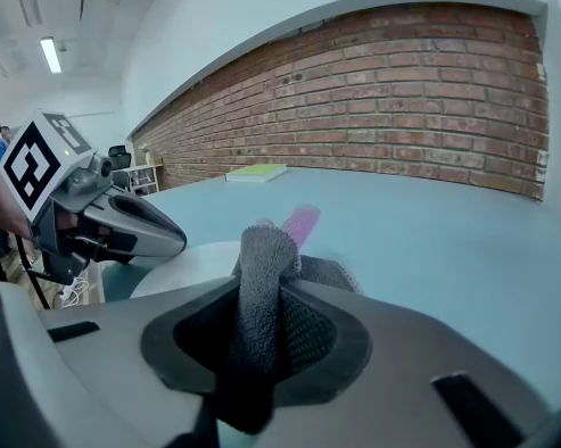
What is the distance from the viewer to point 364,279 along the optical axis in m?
0.17

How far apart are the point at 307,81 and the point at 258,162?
0.52m

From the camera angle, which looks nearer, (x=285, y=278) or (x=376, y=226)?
(x=285, y=278)

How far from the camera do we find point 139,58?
1271 mm

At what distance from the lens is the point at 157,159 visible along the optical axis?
1.95 m

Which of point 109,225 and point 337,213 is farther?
point 337,213

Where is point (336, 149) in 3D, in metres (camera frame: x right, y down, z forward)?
(0.251, -0.318, 0.689)

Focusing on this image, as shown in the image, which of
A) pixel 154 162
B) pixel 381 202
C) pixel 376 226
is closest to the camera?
pixel 376 226

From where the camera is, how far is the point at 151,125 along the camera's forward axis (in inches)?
74.56

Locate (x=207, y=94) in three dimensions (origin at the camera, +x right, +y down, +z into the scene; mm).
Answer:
(-549, -981, 999)

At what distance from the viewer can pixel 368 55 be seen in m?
0.44

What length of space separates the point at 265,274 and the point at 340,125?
745mm

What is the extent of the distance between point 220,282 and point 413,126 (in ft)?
2.47

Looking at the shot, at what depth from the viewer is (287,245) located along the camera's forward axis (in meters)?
0.10

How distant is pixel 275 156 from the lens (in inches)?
34.77

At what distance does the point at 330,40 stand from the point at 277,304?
36.30 inches

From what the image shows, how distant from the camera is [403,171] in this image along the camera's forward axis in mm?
571

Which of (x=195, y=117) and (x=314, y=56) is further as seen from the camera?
(x=195, y=117)

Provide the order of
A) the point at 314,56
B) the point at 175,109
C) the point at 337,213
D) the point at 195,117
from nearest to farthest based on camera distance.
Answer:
the point at 337,213 < the point at 314,56 < the point at 195,117 < the point at 175,109

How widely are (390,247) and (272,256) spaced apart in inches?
7.50

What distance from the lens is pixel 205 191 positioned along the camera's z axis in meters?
0.48

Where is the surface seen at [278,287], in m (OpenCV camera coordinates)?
(-0.001, 0.033, 0.088)

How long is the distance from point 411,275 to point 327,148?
2.220 feet
